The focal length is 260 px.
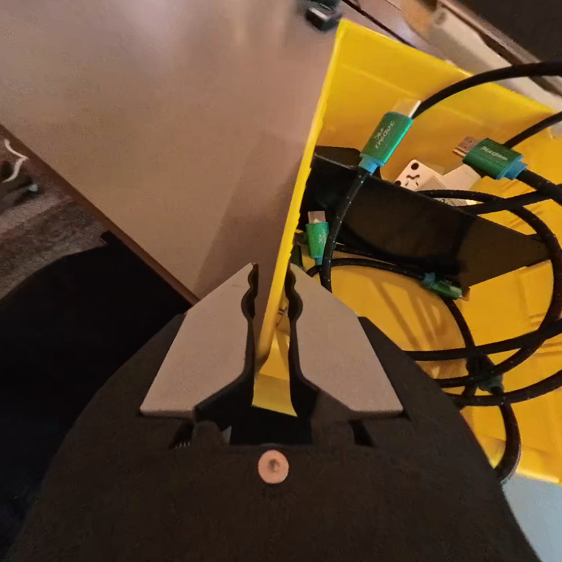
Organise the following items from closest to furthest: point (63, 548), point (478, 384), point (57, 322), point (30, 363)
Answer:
point (63, 548) < point (478, 384) < point (30, 363) < point (57, 322)

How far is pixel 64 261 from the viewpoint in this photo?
36.1 cm

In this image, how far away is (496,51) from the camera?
30.0cm

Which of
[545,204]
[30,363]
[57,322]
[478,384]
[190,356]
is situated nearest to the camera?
[190,356]

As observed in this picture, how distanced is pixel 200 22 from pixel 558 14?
1.301 feet

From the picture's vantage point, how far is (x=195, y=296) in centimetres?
19.9

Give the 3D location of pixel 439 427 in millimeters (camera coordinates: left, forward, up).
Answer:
(-37, 61, -35)

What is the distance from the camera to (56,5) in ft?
0.972

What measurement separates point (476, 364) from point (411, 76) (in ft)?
0.787

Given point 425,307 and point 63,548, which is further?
point 425,307

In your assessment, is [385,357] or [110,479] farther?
[385,357]

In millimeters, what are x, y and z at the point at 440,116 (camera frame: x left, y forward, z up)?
(-146, 250, 151)

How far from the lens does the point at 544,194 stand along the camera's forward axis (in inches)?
6.19

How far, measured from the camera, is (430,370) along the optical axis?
21.5 centimetres

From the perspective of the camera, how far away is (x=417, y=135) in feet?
0.866

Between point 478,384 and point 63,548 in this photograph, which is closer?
point 63,548

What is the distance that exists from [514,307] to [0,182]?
58.98 inches

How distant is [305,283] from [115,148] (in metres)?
0.238

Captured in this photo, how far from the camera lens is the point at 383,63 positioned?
22.8cm

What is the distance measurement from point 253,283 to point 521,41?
0.403 metres

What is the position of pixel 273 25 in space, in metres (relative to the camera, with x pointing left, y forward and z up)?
(0.013, 0.397, 0.376)

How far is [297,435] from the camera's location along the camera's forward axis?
0.183 m

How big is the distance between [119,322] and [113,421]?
0.328m
